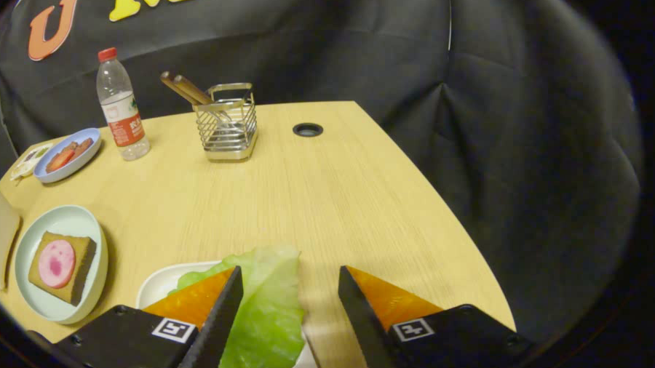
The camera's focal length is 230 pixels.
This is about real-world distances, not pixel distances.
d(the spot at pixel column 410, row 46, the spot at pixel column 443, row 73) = 17 centimetres
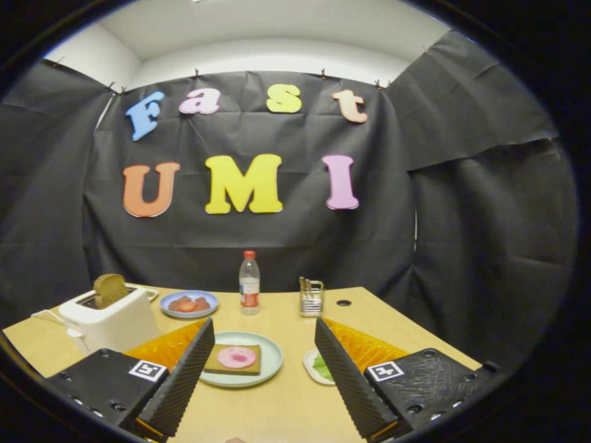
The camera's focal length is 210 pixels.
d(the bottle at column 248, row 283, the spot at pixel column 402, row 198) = 89 centimetres
